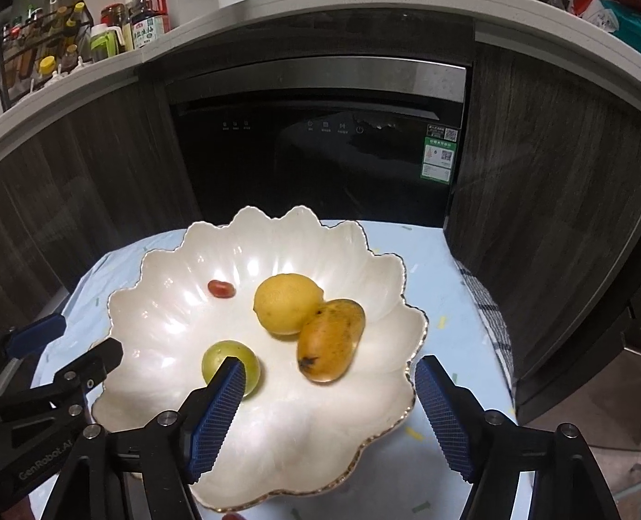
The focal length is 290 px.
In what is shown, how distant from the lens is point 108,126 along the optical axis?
1.412 ft

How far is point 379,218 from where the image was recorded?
47.9 cm

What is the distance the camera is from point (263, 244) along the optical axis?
1.006ft

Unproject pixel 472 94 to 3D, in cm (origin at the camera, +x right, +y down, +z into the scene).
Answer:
(18.5, -21.3, 27.8)

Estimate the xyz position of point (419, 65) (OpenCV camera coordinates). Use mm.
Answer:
(120, -247, 284)

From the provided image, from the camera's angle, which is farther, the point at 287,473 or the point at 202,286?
the point at 202,286

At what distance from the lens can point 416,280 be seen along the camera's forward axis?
29.4 cm

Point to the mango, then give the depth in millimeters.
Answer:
(330, 339), 210 millimeters

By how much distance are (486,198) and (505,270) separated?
0.138 meters

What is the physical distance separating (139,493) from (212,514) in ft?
0.241

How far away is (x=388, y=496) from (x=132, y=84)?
0.778m

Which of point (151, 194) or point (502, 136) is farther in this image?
point (151, 194)

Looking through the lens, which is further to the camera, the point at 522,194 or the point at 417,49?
the point at 522,194

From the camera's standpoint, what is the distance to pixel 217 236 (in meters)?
0.303

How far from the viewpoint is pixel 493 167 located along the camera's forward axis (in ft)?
1.067

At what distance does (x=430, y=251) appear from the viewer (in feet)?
1.051

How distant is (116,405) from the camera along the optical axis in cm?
16.4

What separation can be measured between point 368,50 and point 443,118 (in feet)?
0.443
